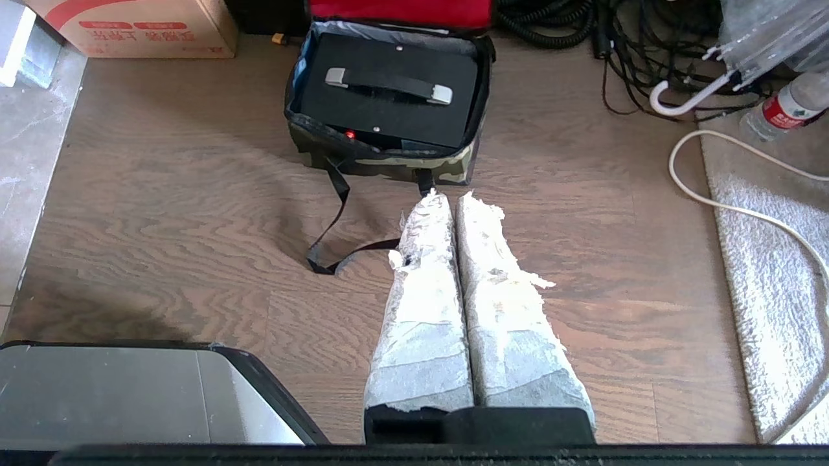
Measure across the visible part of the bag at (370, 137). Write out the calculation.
Real size: about 28.6 cm
Edge pixels: (291, 137), (479, 137)
Size in pixels = 479 - 291 = 188 px
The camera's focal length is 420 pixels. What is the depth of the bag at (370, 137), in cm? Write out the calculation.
Distance = focal length * real size / size in pixels = 420 * 28.6 / 188 = 63.9 cm
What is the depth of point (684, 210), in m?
0.724
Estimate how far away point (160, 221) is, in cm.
74.2
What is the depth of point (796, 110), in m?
0.660
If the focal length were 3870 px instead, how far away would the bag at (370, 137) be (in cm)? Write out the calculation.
Distance = focal length * real size / size in pixels = 3870 * 28.6 / 188 = 588.7 cm
